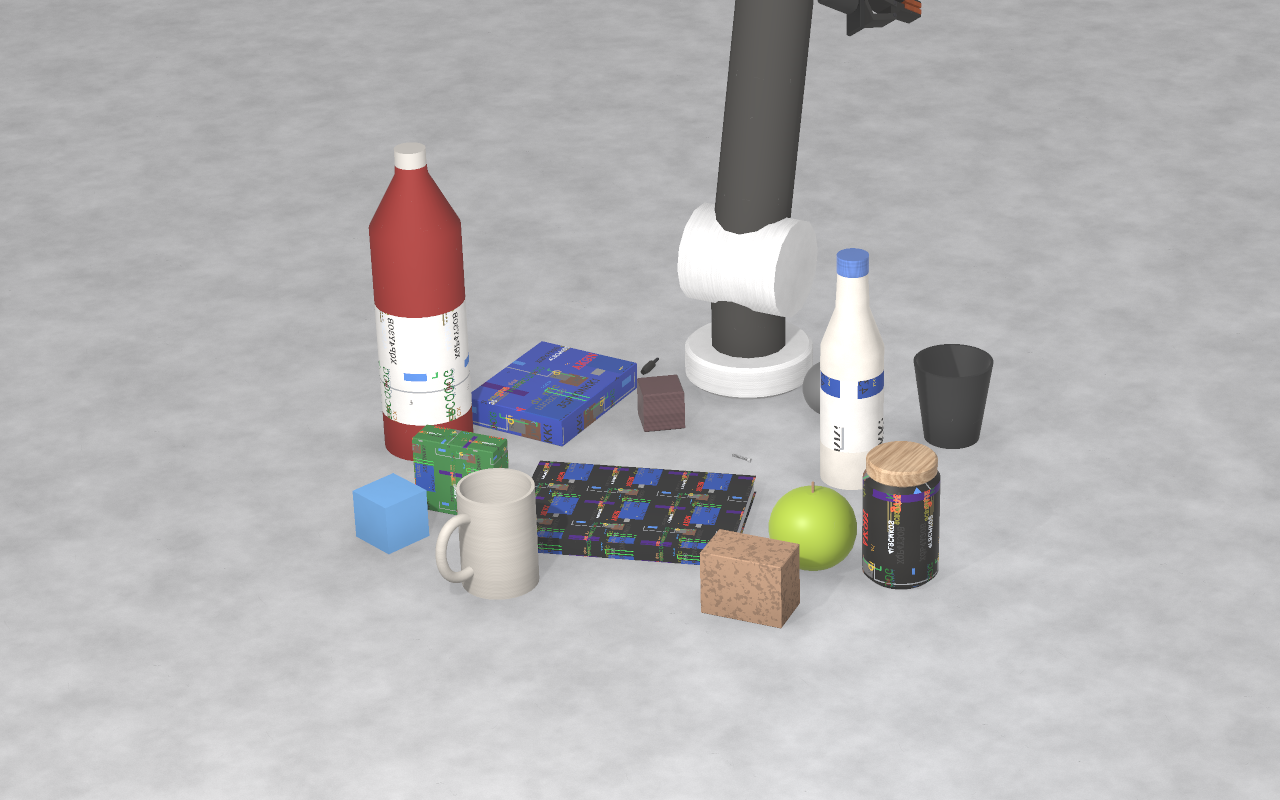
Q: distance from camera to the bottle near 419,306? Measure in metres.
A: Around 2.72 meters.
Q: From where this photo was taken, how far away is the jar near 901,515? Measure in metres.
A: Estimated at 2.51 meters.
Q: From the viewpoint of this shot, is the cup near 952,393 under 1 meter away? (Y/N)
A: N.
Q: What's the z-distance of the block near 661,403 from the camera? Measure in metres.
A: Roughly 2.83 meters.
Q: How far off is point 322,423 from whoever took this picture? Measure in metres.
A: The camera is 2.87 meters from point 322,423.
